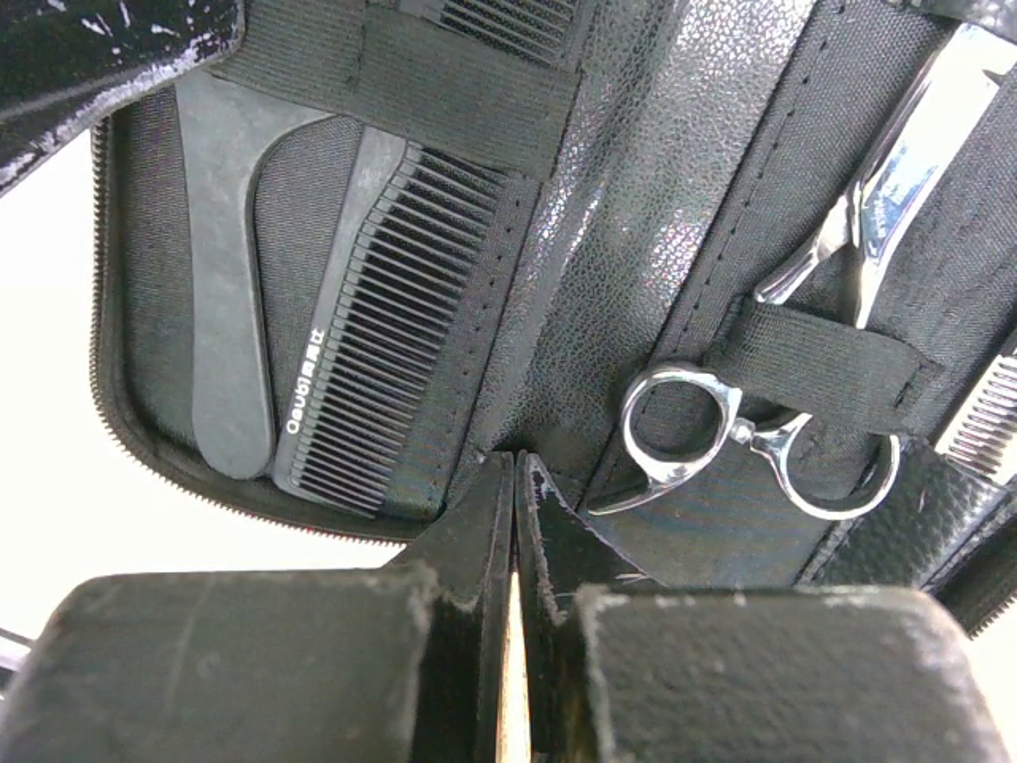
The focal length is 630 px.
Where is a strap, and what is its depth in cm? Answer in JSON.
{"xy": [860, 380], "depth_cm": 11.6}
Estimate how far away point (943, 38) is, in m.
0.094
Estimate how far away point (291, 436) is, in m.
0.153
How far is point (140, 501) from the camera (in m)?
0.187
